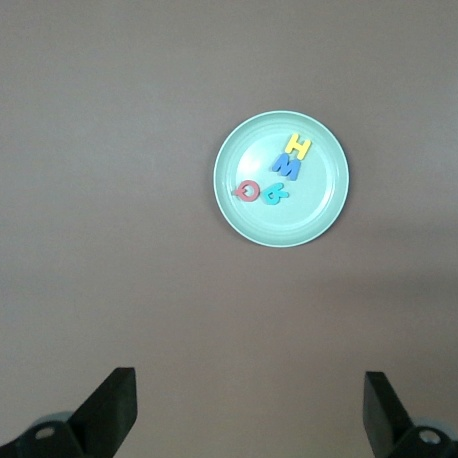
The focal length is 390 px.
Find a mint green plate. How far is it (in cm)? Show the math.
Location: (293, 222)
Edge pixels: (281, 111), (281, 246)
Span in pixels = 246 − 111 = 135 px
Physical span ≈ 19.9 cm
Depth = focal length × physical span / span in pixels = 390 × 19.9 / 135 = 57.5 cm
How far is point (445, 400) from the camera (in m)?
0.649
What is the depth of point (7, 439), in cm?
68.0
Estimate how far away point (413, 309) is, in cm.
62.6
